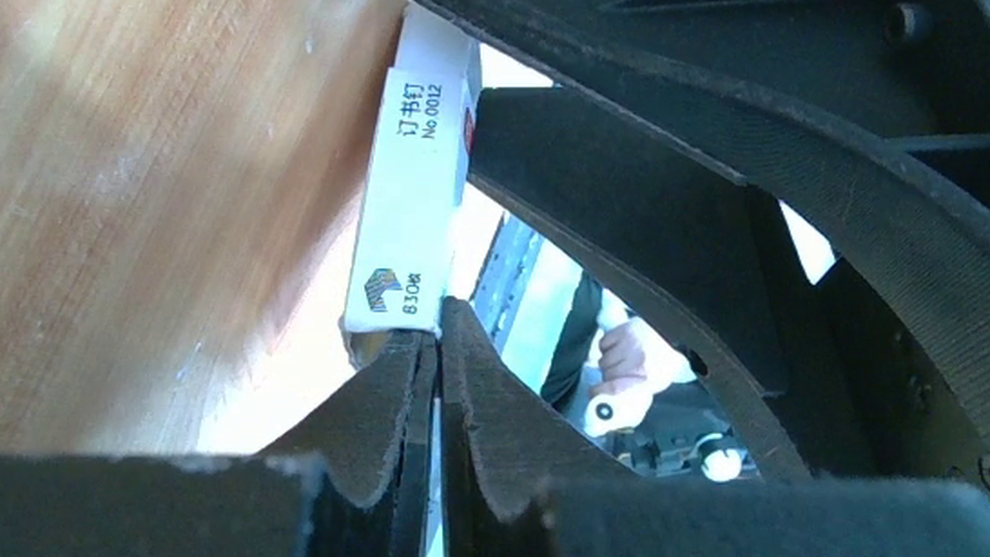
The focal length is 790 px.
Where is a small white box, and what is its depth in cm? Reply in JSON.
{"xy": [416, 176], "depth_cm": 13.7}
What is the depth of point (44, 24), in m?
0.073
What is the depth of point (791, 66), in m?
0.118
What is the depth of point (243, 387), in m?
0.142
